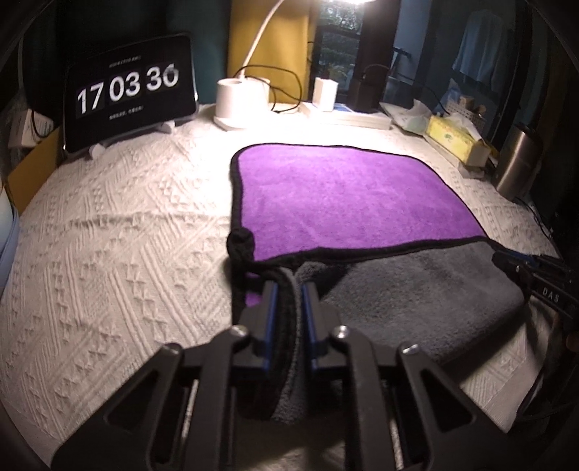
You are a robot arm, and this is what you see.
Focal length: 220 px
* **depth to the point at (278, 397) (meters):** 0.087
* **the clock tablet seen at (127, 91) distance to camera (meters):** 0.231
* **camera-nearest of the point at (132, 234) and the point at (405, 84):** point at (132, 234)
* **the point at (139, 288) range from camera (meters):** 0.123
* **depth to the point at (457, 195) (meters):** 0.247
* **nearer of the point at (427, 350) and the point at (463, 211):** point at (427, 350)
* **direct distance the point at (139, 288)–the point at (427, 350) (meters):** 0.189
* **the clock tablet seen at (127, 91) to the point at (405, 84) straight line (meters):** 2.372
